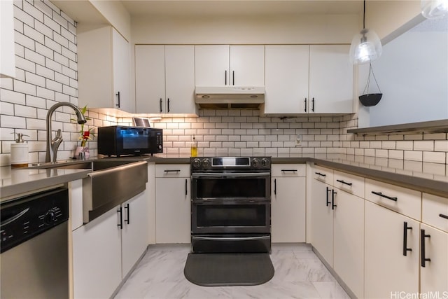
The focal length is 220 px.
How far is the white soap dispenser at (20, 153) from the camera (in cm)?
132.9
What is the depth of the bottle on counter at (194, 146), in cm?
260.4
